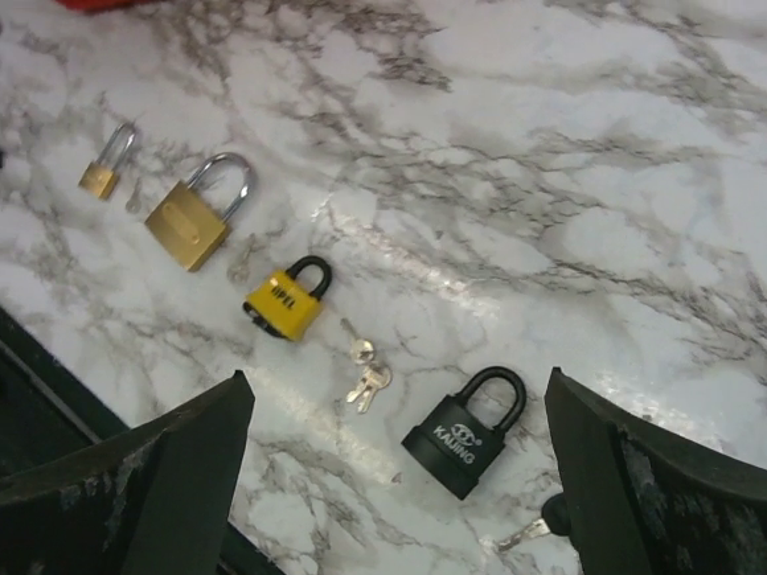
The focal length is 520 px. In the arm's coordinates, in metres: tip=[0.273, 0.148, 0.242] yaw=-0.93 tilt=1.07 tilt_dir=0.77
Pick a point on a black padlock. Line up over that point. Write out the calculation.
Black padlock: pixel (451, 443)
Going straight down, the gripper lands at: (482, 406)
Error right in the image: about -0.019 m
Error up in the image: about -0.025 m
Image right, in the arm's axes = (cos(yaw), sin(yaw)) = (cos(-0.93), sin(-0.93)) = (0.598, -0.802)
Image up, in the arm's axes = (-sin(yaw), cos(yaw)) = (0.802, 0.598)
Move = error right * image right + error up * image up = -0.019 * (0.598, -0.802) + (-0.025) * (0.802, 0.598) = (-0.031, 0.000) m
New position = tip + move = (0.273, 0.148) + (-0.031, 0.000) = (0.242, 0.148) m
Distance to move = sqrt((-0.031)^2 + 0.000^2) = 0.031 m
Lined up before the move (within 0.02 m)? 0.031 >= 0.02, so no
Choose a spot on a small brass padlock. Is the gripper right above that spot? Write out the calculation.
Small brass padlock: pixel (99, 179)
Going straight down, the gripper lands at: (482, 406)
Error right in the image: about -0.338 m
Error up in the image: about 0.206 m
Image right, in the arm's axes = (cos(yaw), sin(yaw)) = (cos(-0.93), sin(-0.93)) = (0.598, -0.802)
Image up, in the arm's axes = (-sin(yaw), cos(yaw)) = (0.802, 0.598)
Move = error right * image right + error up * image up = -0.338 * (0.598, -0.802) + 0.206 * (0.802, 0.598) = (-0.037, 0.394) m
New position = tip + move = (0.273, 0.148) + (-0.037, 0.394) = (0.236, 0.542) m
Distance to move = sqrt((-0.037)^2 + 0.394^2) = 0.396 m
Lined up (within 0.02 m)? 0.396 >= 0.02, so no
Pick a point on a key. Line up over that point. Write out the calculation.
Key: pixel (376, 377)
Going straight down, the gripper lands at: (482, 406)
Error right in the image: about -0.078 m
Error up in the image: about 0.022 m
Image right, in the arm's axes = (cos(yaw), sin(yaw)) = (cos(-0.93), sin(-0.93)) = (0.598, -0.802)
Image up, in the arm's axes = (-sin(yaw), cos(yaw)) = (0.802, 0.598)
Move = error right * image right + error up * image up = -0.078 * (0.598, -0.802) + 0.022 * (0.802, 0.598) = (-0.029, 0.076) m
New position = tip + move = (0.273, 0.148) + (-0.029, 0.076) = (0.244, 0.224) m
Distance to move = sqrt((-0.029)^2 + 0.076^2) = 0.081 m
Lined up before the move (within 0.02 m)? 0.081 >= 0.02, so no
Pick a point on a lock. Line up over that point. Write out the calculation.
Lock: pixel (184, 224)
Going straight down, the gripper lands at: (482, 406)
Error right in the image: about -0.240 m
Error up in the image: about 0.152 m
Image right, in the arm's axes = (cos(yaw), sin(yaw)) = (cos(-0.93), sin(-0.93)) = (0.598, -0.802)
Image up, in the arm's axes = (-sin(yaw), cos(yaw)) = (0.802, 0.598)
Move = error right * image right + error up * image up = -0.240 * (0.598, -0.802) + 0.152 * (0.802, 0.598) = (-0.022, 0.283) m
New position = tip + move = (0.273, 0.148) + (-0.022, 0.283) = (0.251, 0.431) m
Distance to move = sqrt((-0.022)^2 + 0.283^2) = 0.284 m
Lined up before the move (within 0.02 m)? 0.284 >= 0.02, so no
